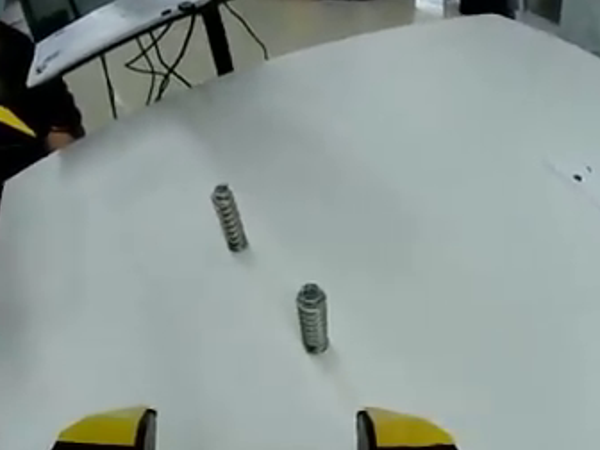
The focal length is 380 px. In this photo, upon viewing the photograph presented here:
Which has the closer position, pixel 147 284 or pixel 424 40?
pixel 147 284

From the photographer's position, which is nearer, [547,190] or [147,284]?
[147,284]

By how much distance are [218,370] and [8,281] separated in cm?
25.6

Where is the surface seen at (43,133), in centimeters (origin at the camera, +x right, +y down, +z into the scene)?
(-58.9, -22.9, 71.8)

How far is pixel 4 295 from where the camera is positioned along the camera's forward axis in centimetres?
28.1

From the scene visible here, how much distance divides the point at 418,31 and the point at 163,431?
798mm

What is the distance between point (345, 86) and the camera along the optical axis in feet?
1.628

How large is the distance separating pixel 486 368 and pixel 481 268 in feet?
0.264

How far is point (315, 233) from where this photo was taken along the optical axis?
301mm

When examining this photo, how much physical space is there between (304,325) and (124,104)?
2.510 meters

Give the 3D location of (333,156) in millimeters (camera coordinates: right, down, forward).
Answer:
(34, -69, 375)

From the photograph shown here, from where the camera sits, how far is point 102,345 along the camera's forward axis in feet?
0.782

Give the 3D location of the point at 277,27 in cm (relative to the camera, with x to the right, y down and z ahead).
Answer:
(-16.2, -192.0, 331.8)

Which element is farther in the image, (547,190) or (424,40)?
(424,40)

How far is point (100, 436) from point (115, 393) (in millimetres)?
161

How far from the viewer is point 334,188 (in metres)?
0.339

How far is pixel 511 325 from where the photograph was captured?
0.731 ft

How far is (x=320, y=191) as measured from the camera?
337 mm

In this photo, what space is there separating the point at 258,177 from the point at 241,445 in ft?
0.805

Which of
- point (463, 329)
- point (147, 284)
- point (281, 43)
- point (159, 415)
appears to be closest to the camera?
point (159, 415)

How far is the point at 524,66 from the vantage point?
1.791 feet

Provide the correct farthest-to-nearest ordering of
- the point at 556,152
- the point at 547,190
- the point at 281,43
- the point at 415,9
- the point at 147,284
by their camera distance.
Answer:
1. the point at 415,9
2. the point at 281,43
3. the point at 556,152
4. the point at 547,190
5. the point at 147,284

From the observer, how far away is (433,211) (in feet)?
1.008
